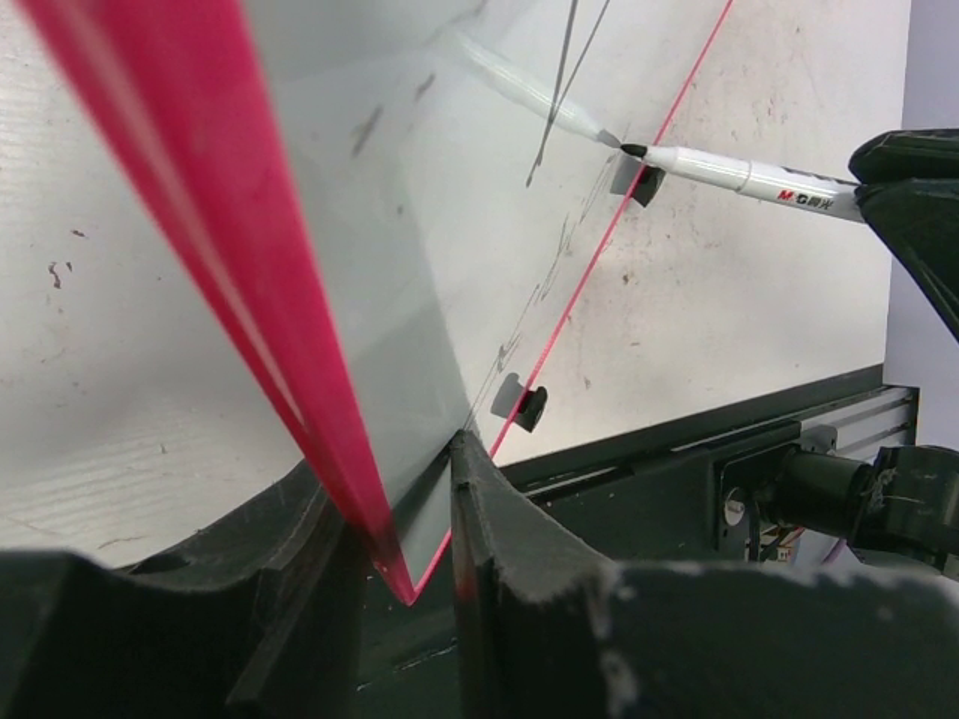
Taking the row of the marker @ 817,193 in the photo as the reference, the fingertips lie below it.
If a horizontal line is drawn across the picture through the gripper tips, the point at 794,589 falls below it.
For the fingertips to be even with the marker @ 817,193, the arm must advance 69 mm.
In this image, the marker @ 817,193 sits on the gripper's right.
